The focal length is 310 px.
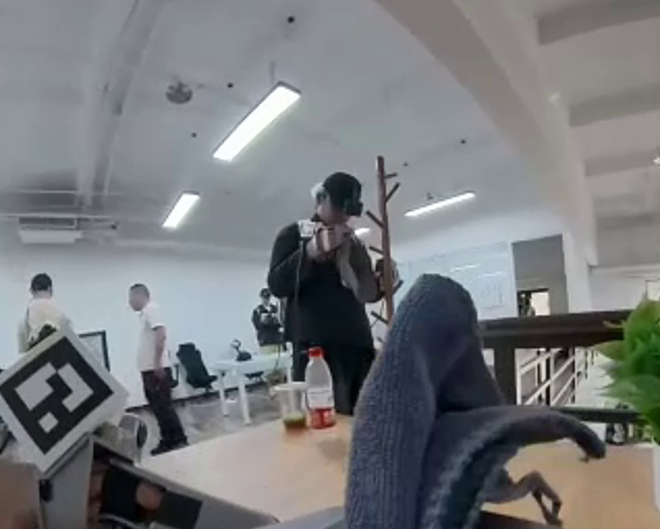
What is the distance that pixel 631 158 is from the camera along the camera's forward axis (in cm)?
332.9

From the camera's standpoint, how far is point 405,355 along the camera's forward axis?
0.261ft

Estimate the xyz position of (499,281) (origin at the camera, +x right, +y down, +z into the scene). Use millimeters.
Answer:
(2712, 167, 4664)

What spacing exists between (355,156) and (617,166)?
390.3 centimetres

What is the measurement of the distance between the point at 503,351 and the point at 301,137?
13.456ft

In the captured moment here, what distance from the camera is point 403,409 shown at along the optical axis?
7.1 centimetres

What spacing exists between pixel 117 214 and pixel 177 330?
7.275ft

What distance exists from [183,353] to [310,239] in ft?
14.076

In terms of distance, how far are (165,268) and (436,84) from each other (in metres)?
4.935

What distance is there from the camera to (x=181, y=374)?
4.790 meters

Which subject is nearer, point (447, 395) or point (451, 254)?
point (447, 395)

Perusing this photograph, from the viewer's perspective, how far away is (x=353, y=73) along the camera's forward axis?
3221 mm

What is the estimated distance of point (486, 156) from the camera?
440.3 cm

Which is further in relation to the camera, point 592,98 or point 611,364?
point 592,98

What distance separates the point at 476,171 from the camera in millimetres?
4812

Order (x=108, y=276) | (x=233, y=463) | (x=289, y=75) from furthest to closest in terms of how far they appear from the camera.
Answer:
(x=108, y=276) > (x=289, y=75) > (x=233, y=463)

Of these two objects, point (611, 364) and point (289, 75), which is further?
point (289, 75)

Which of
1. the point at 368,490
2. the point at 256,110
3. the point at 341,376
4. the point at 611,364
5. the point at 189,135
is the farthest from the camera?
the point at 189,135

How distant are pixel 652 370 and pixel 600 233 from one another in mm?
6592

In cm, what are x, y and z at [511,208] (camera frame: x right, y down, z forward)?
(283.6, -103.3, 463.3)

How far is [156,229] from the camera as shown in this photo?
5.537 m

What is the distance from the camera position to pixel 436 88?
333.1cm

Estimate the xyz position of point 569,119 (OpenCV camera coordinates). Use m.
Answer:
(2.757, -1.980, 3.183)
